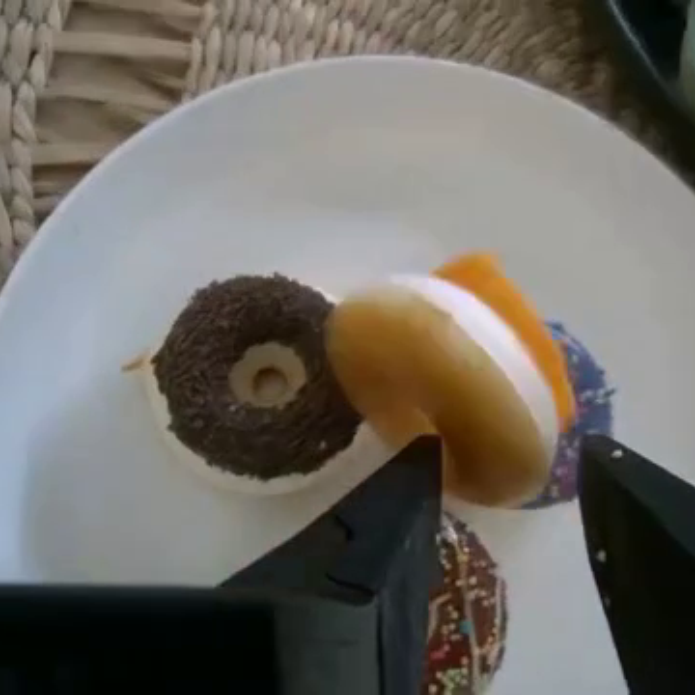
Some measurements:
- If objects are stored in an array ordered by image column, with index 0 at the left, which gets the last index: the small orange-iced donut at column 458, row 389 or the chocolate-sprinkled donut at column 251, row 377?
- the small orange-iced donut
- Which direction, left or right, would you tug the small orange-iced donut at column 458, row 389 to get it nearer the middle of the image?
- left
